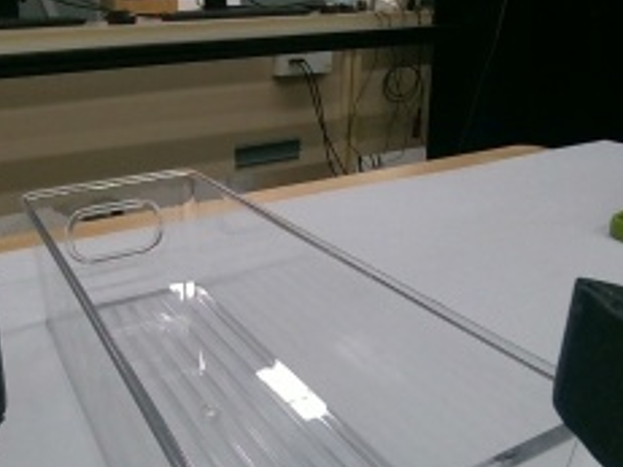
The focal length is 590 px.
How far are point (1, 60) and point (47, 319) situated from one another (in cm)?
84.3

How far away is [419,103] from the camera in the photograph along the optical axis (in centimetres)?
196.4

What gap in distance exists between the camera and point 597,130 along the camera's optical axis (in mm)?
1489

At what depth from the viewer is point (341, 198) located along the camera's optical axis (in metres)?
0.54

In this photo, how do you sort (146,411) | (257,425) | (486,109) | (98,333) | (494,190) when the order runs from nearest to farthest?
(146,411) → (98,333) → (257,425) → (494,190) → (486,109)

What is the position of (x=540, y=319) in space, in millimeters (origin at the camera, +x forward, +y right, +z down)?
(342, 123, 48)

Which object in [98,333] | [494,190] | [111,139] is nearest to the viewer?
[98,333]

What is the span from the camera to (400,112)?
76.05 inches

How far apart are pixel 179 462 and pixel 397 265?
30.0 centimetres

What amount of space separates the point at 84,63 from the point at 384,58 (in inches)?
39.98

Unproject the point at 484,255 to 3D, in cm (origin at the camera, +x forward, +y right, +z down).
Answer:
(42.3, 11.5, 1.6)

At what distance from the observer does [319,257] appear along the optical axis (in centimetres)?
23.4

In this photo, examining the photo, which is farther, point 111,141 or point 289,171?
point 289,171

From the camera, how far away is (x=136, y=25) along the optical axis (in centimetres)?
143.2

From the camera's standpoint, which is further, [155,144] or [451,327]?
[155,144]

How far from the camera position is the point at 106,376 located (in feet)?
0.54

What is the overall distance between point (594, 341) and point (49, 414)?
22.8 centimetres

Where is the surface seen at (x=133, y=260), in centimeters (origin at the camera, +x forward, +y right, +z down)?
(34.0, -10.7, 1.6)

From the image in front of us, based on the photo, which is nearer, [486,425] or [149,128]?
[486,425]

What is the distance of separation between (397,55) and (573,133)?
0.57 metres

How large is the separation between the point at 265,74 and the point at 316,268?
1.46m

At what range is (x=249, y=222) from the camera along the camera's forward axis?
11.00 inches

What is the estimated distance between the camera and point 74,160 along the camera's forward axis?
4.633 ft
